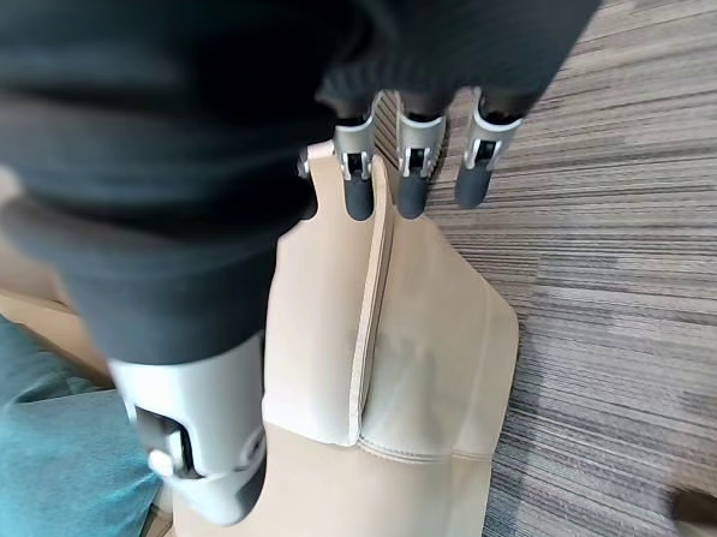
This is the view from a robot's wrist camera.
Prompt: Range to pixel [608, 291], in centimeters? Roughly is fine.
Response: Relative to the camera, pixel [608, 291] sits at a depth of 61 centimeters.

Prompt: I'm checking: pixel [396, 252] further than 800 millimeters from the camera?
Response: no

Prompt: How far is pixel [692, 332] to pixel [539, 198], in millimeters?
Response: The distance separating pixel [692, 332] and pixel [539, 198] is roughly 304 millimeters.

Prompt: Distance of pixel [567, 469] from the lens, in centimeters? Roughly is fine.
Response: Pixel [567, 469] sits 57 centimeters from the camera.

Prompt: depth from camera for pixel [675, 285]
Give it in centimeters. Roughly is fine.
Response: Pixel [675, 285] is at a depth of 57 centimeters.

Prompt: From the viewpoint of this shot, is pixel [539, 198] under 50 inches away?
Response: yes

